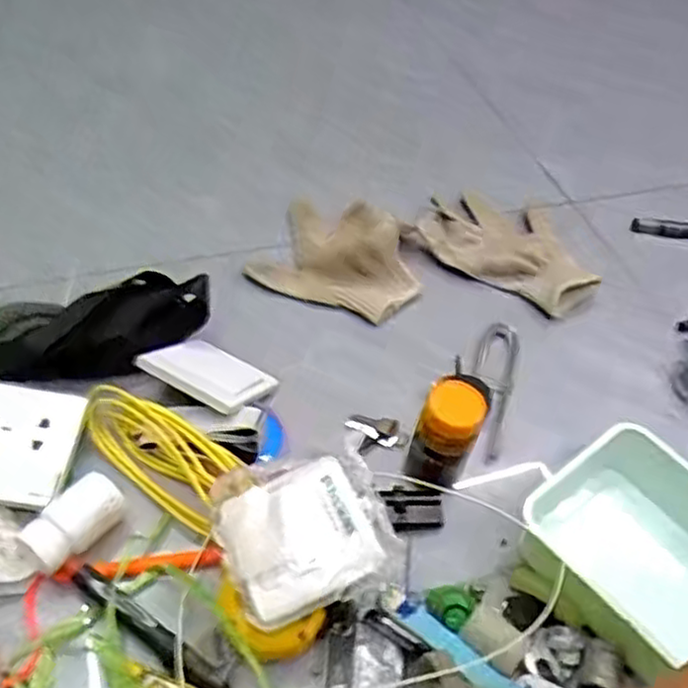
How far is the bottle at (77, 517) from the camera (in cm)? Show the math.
Edges: (30, 558), (116, 485)
Physical size ≈ 7.6 cm
Apparent size = √((116 − 30)² + (558 − 485)²) = 113 px
Focal length ≈ 720 px
Depth = focal length × physical size / apparent size = 720 × 7.6 / 113 = 48.4 cm
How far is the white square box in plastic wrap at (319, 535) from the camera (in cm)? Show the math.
Edges: (223, 563), (389, 520)
Physical size ≈ 11.0 cm
Apparent size = √((389 − 223)² + (563 − 520)²) = 171 px
Depth = focal length × physical size / apparent size = 720 × 11.0 / 171 = 46.3 cm
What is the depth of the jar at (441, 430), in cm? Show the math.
Edges: (468, 376), (426, 482)
Physical size ≈ 8.4 cm
Apparent size = √((468 − 426)² + (482 − 376)²) = 114 px
Depth = focal length × physical size / apparent size = 720 × 8.4 / 114 = 53.1 cm
